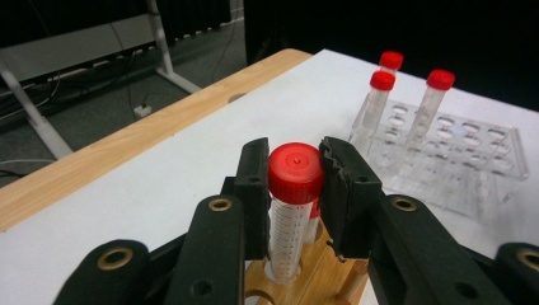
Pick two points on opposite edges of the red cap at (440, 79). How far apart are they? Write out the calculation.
Actual size: about 1.9 cm
Opposite edges: (437, 89), (444, 70)
Size in pixels = sqrt((444 - 437)^2 + (89 - 70)^2) = 20 px
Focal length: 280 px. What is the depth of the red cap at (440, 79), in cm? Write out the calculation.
Distance from the camera = focal length * actual size / size in pixels = 280 * 1.9 / 20 = 26.6 cm
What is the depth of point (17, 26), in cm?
143.8
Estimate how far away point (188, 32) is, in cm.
226.0
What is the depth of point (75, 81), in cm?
176.0
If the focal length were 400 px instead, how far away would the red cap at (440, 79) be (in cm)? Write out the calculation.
Distance from the camera = focal length * actual size / size in pixels = 400 * 1.9 / 20 = 38.0 cm
